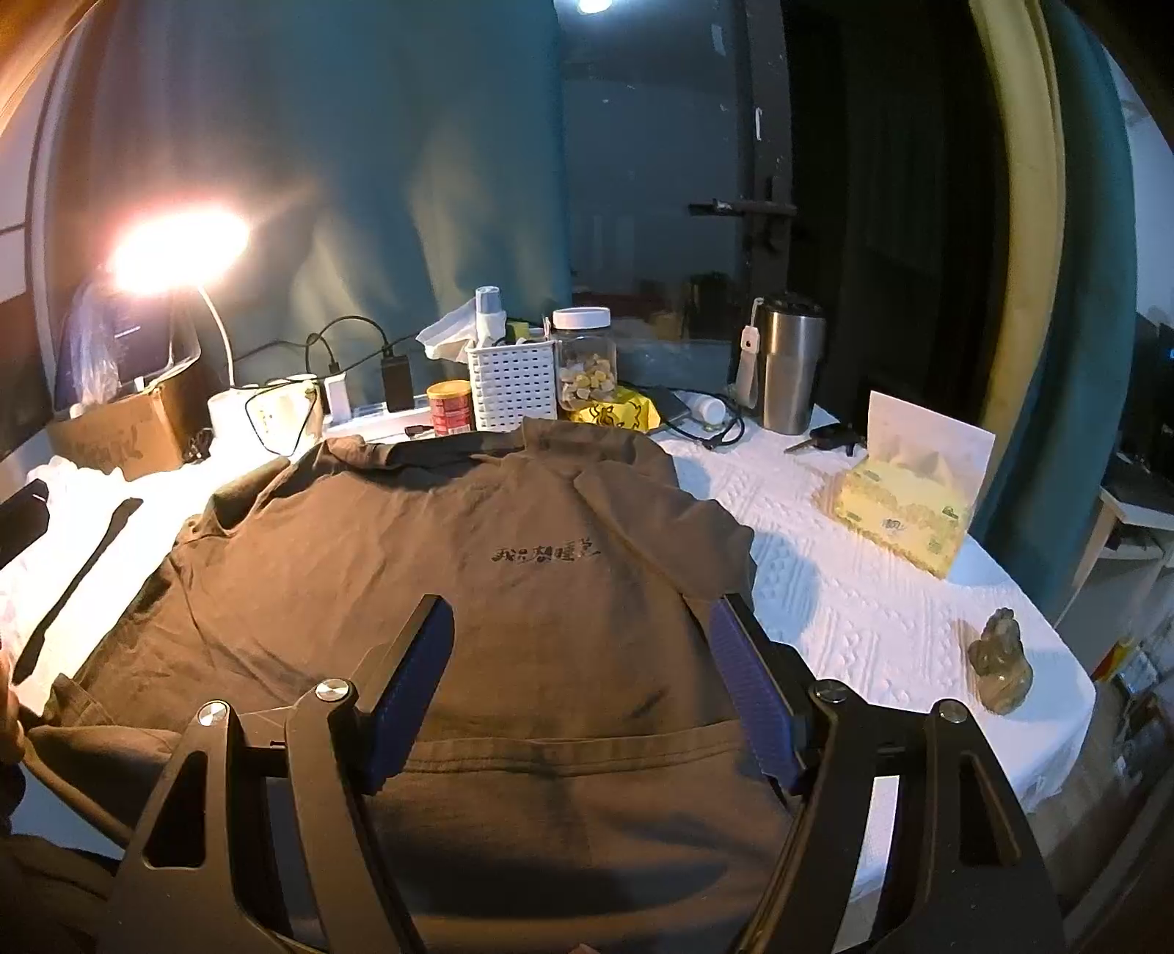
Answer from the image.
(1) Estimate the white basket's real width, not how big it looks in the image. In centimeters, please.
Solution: 9.4
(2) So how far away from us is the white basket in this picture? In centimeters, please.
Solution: 48.8
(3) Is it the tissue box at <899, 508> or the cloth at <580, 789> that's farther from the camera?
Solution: tissue box
